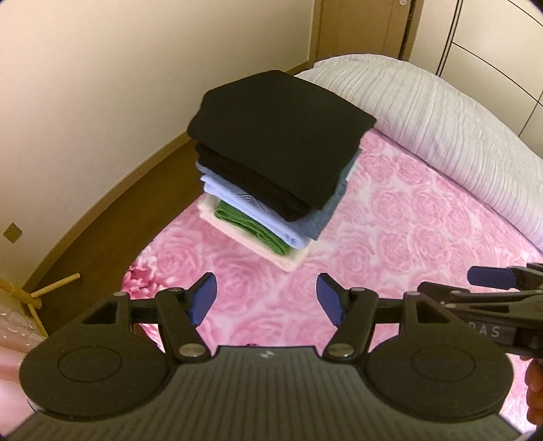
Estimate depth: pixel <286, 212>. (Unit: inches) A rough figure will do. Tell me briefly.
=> Roughly 14 inches from the viewpoint.
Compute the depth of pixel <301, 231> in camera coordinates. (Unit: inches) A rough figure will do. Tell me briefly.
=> 15 inches or so.
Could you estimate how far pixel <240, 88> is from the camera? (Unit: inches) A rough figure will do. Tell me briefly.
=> Depth: 15 inches.
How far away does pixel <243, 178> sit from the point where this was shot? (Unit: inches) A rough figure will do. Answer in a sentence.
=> That's 15 inches.
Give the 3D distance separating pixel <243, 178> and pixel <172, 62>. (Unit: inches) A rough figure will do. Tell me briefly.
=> Just about 44 inches.
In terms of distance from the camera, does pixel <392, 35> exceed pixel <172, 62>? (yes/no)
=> yes
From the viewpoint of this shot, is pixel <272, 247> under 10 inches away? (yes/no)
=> no
